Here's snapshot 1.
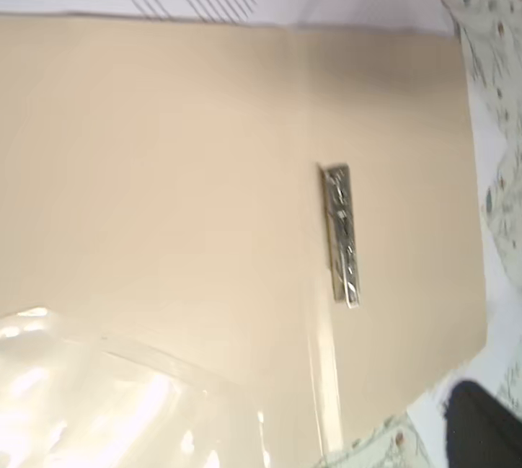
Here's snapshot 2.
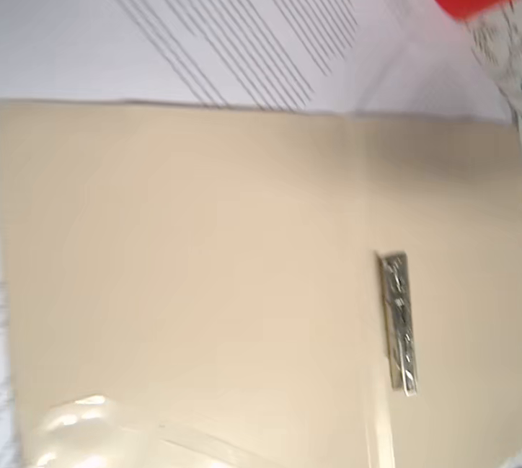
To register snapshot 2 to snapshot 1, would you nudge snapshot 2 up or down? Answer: Up
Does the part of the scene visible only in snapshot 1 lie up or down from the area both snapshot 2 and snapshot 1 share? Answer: Down
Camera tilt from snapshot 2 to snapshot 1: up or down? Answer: Down
